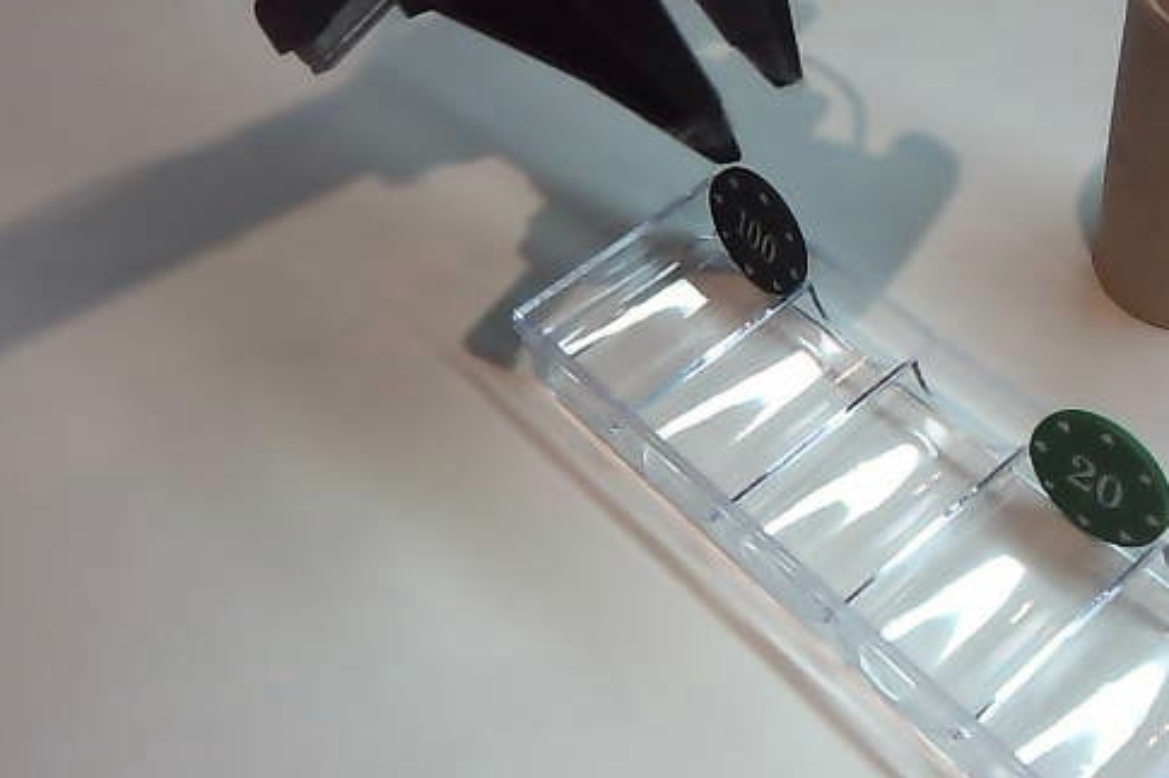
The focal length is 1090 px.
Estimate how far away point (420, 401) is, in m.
0.32
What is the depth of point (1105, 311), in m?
0.32
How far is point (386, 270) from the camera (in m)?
0.35
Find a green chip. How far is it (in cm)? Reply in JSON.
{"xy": [1097, 470], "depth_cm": 25.8}
